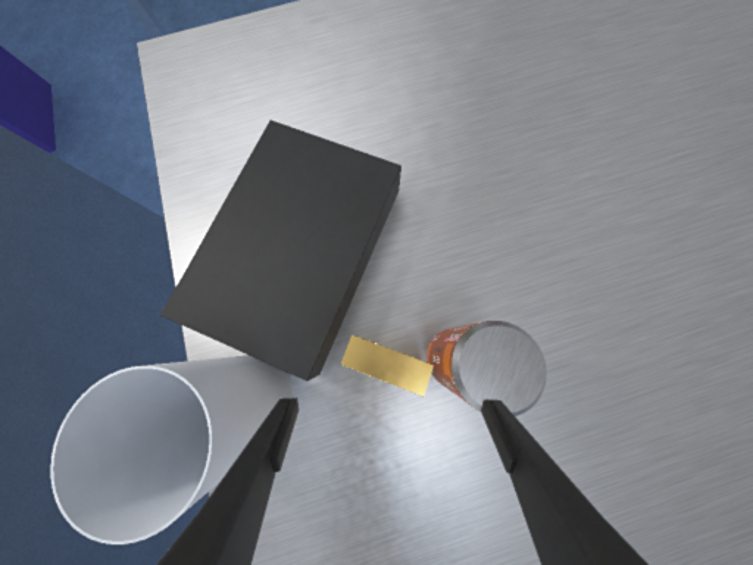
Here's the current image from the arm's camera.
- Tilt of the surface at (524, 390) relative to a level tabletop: 0 degrees
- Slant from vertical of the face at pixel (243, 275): 90 degrees
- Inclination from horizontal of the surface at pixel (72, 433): 90 degrees
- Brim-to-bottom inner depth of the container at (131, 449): 146mm
